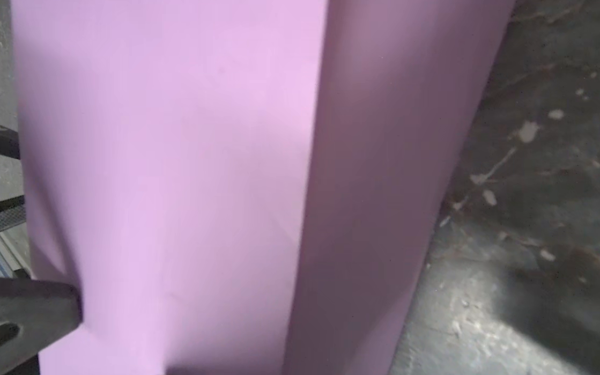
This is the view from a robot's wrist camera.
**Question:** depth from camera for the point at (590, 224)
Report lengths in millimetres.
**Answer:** 92mm

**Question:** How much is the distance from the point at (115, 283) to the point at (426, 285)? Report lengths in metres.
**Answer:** 0.097m

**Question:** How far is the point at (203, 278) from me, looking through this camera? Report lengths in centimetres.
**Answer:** 7.1cm

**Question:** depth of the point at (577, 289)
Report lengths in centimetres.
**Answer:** 9.6cm

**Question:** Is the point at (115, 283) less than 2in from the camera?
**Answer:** nope

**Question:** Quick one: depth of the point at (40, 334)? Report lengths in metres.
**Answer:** 0.117m

